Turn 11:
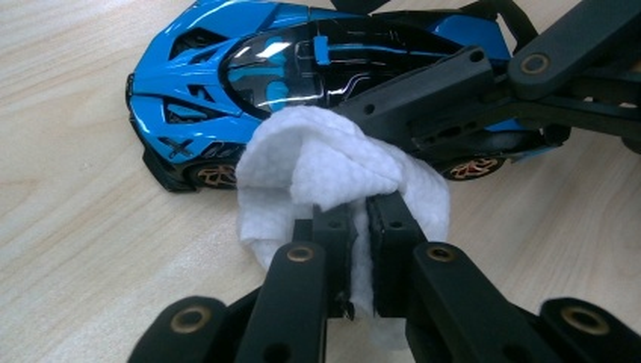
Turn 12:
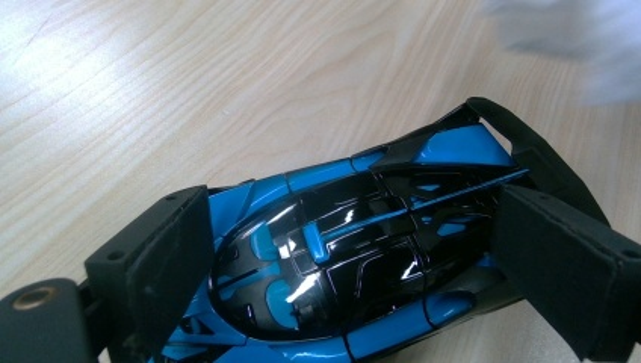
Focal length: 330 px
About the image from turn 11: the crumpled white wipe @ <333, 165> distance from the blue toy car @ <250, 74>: 0.052 m
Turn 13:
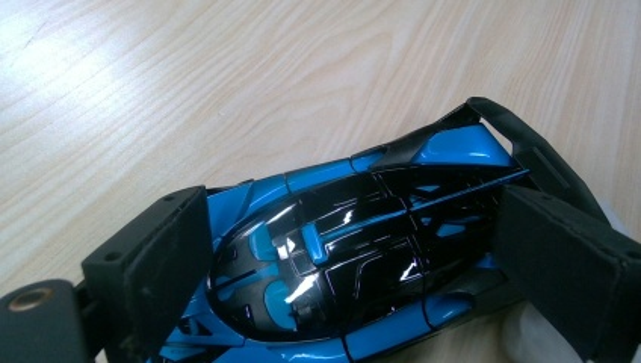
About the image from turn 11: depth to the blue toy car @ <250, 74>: 0.108 m
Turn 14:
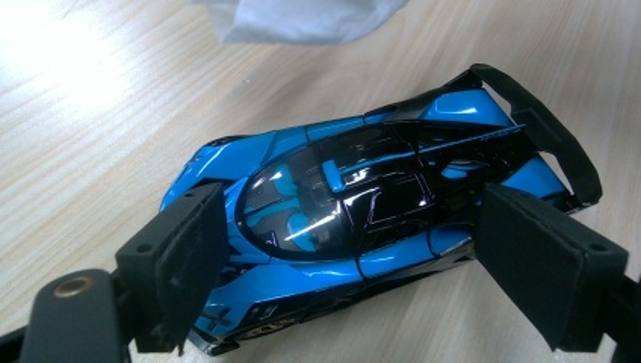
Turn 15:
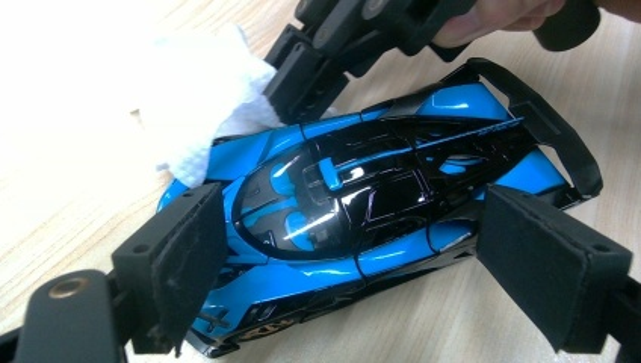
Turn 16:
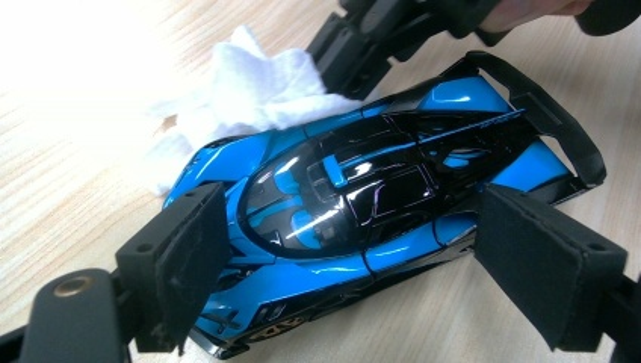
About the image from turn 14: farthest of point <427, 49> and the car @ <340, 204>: Point <427, 49>
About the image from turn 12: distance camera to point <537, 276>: 0.071 m
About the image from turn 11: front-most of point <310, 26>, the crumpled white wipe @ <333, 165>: The crumpled white wipe @ <333, 165>
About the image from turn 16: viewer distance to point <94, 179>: 0.136 m
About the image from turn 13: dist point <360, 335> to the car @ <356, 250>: 0.023 m
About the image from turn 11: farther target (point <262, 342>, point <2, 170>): Point <2, 170>
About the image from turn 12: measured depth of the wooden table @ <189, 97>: 0.164 m
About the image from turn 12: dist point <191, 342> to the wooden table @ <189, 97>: 0.122 m
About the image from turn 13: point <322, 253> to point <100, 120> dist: 0.132 m
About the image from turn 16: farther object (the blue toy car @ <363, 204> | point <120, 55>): Point <120, 55>
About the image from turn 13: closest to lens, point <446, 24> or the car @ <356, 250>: The car @ <356, 250>
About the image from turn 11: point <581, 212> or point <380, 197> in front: Point <380, 197>
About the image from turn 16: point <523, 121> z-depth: 0.101 m
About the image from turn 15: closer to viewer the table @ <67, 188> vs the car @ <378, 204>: The car
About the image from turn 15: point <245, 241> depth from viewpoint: 0.091 m
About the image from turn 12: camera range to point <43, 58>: 0.175 m
